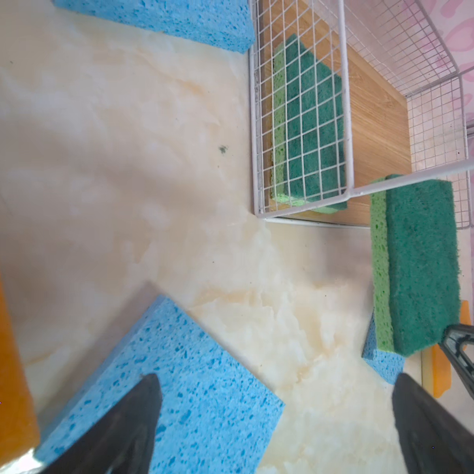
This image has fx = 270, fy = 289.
Question: Switching this landscape shot to portrait by rotating it 90 degrees to the right, is the blue sponge near [219, 412] above or below the green sponge near [414, 232]?
Answer: above

Question: If the photo is trimmed a little at a time from the top, which of the green sponge near [414, 232] or the blue sponge near [219, 412] gets cut off first?
Answer: the green sponge

Question: If the blue sponge near [219, 412] got shoved away from the green sponge near [414, 232], would it move to the right from the camera's view?
Answer: no

